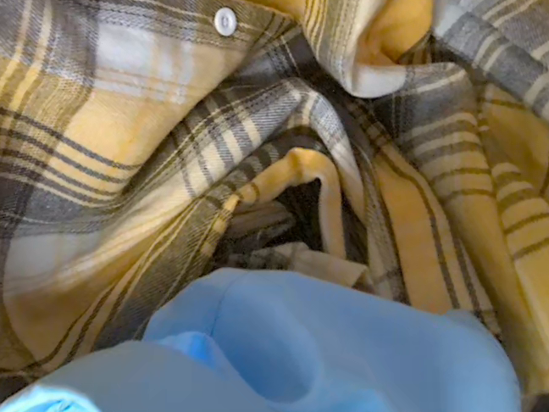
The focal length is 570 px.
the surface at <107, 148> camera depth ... 0.247 metres
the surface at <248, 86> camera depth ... 0.280 metres
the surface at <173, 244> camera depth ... 0.263 metres
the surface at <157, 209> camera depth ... 0.268 metres
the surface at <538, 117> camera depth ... 0.280 metres
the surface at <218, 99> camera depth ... 0.271 metres
